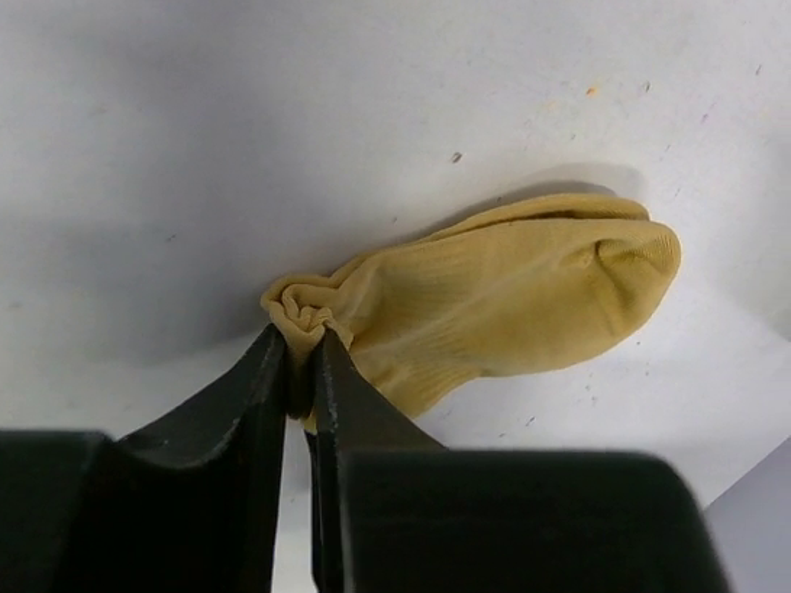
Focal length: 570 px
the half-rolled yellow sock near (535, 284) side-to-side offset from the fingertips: Right: 7.1 centimeters.
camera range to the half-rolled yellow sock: 17.7 centimeters.
